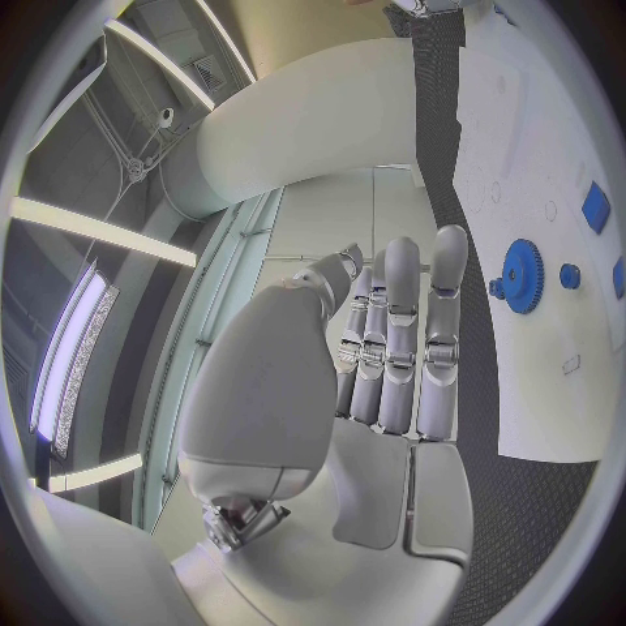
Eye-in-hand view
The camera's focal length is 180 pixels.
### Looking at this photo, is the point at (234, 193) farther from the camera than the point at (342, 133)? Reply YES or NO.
YES.

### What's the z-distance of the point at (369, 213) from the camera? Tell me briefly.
Somewhere near 46.4 inches.

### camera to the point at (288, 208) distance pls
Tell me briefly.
56.8 inches, roughly.

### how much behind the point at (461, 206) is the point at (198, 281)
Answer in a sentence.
The point at (198, 281) sits 46.6 inches further back.

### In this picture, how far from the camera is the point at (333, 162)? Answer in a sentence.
Its depth is about 38.2 inches.

